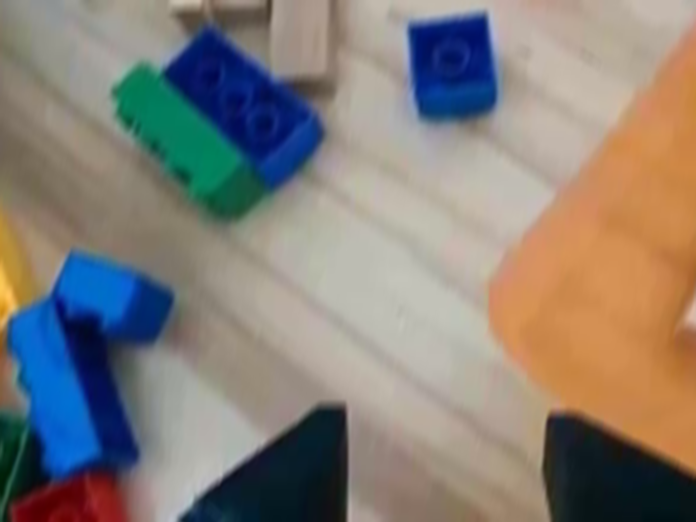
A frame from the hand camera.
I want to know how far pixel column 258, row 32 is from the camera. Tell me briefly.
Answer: 0.342m or so.
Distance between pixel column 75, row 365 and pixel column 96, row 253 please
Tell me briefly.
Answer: Just about 0.062m.
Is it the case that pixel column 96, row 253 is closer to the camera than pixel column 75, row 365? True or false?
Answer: False.
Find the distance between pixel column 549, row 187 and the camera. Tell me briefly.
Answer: 0.303m from the camera.
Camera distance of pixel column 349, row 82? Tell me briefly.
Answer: Estimated at 0.332m.
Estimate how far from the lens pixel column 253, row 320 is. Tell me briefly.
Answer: I'd estimate 0.308m.
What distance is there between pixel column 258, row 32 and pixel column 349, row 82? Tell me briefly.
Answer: About 0.046m, straight-line.
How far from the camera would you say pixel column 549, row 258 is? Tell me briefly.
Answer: It's roughly 0.293m from the lens.
